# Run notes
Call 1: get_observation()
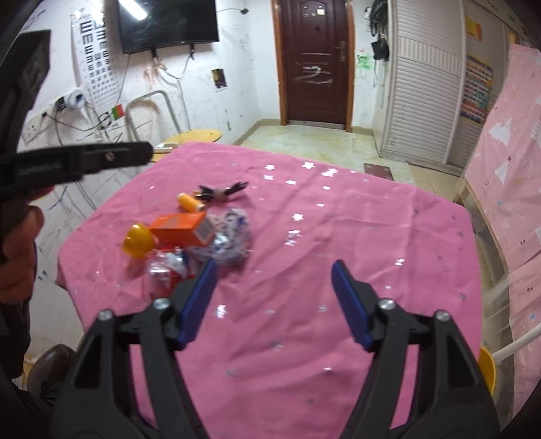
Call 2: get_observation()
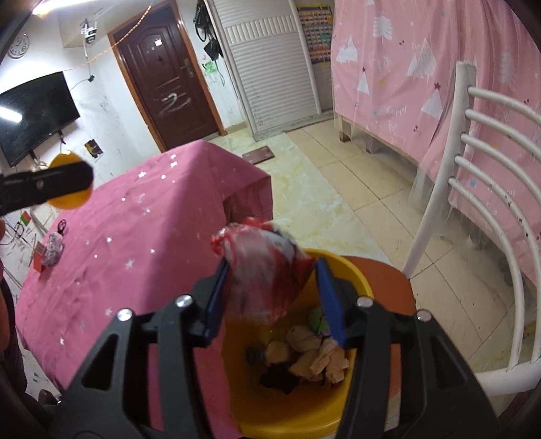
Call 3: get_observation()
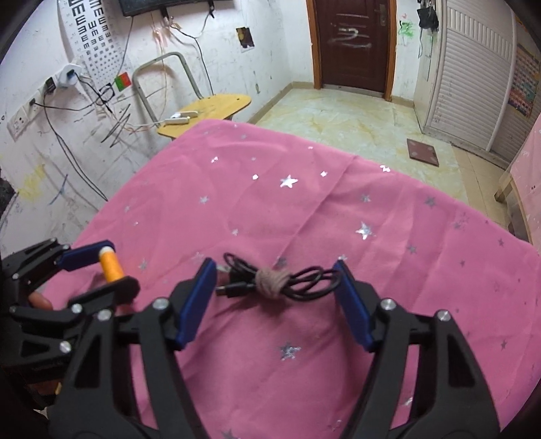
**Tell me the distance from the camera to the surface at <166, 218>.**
approximately 17 cm

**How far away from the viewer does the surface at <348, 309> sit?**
approximately 9 cm

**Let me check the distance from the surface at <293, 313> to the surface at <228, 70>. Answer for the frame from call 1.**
approximately 212 cm

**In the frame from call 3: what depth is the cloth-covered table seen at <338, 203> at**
approximately 15 cm

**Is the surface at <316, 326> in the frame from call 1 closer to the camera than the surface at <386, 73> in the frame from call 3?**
yes

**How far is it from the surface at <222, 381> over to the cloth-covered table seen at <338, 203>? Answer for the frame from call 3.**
approximately 15 cm

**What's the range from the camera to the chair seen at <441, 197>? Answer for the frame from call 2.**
approximately 25 cm

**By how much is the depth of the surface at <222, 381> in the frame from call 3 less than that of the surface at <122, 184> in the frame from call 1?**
83 cm

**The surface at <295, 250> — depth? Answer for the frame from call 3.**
approximately 14 cm

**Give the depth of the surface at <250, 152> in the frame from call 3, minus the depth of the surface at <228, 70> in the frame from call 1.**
-142 cm

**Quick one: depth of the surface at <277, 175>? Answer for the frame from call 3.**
approximately 18 cm

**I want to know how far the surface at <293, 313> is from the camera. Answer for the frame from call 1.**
approximately 16 cm

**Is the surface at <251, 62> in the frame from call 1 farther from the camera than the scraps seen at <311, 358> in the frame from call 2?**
yes

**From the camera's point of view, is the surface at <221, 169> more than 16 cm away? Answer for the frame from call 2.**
yes

